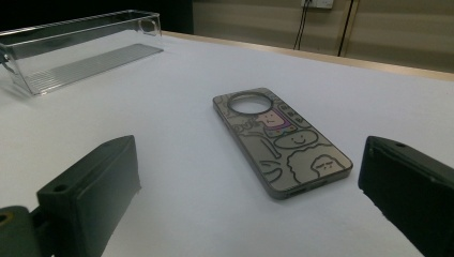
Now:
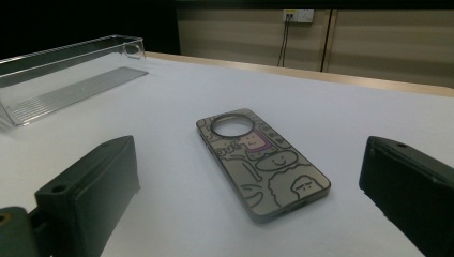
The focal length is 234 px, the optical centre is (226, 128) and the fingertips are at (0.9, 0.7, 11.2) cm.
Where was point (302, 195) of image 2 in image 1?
[322, 174]
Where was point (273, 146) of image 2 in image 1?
[292, 125]
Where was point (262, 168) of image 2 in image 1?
[281, 146]
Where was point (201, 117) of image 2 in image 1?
[218, 94]
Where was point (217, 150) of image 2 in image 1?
[235, 126]
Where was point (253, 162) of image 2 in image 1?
[271, 139]
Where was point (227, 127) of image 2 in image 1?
[245, 105]
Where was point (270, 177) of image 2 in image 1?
[289, 154]
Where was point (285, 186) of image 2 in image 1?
[305, 164]
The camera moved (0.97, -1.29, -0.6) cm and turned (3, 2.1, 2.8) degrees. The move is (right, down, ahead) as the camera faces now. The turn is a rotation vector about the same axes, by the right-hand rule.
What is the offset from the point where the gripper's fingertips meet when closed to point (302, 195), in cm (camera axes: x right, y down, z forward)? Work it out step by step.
Same point in image 1: (322, 174)
Lens distortion: small
Corrected for the turn = (322, 174) rotated by (-3, -2.1, -2.8) degrees = (316, 182)
Shift in x = 316 - 302 = 14 px
Pixels from centre = 316 - 226 = 90 px
Depth = (focal length × move right - pixels from centre × move ahead) / shift = (234 × 0.97 - 90 × (-0.6)) / 14 = (226.98 - (-54)) / 14 = 280.98 / 14 = 20.1 cm
Right of the camera = (x - centre x) × depth / focal length = (302 - 226) × 20.1 / 234 = 6.5 cm
Down from the camera = (y - centre y) × depth / focal length = (195 - 128) × 20.1 / 234 = 5.8 cm
From the fingertips = (right, down, depth) - fingertips = (6.5, 5.8, 20.1) - (0.9, 0.7, 11.2) = (5.6, 5.1, 8.9) cm
Between the fingers? no
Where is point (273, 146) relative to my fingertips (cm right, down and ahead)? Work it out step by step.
Same point in image 1: (292, 125)
Lens distortion: small, but the shift is too small to rely on once the turn is undone
Estimated depth ≈ 25.0 cm
Right of the camera = (x - centre x) × depth / focal length = (273 - 226) × 25.0 / 234 = 5.0 cm
Down from the camera = (y - centre y) × depth / focal length = (146 - 128) × 25.0 / 234 = 1.9 cm
From the fingertips = (right, down, depth) - fingertips = (5.0, 1.9, 25.0) - (0.9, 0.7, 11.2) = (4.1, 1.2, 13.8) cm
Between the fingers? no
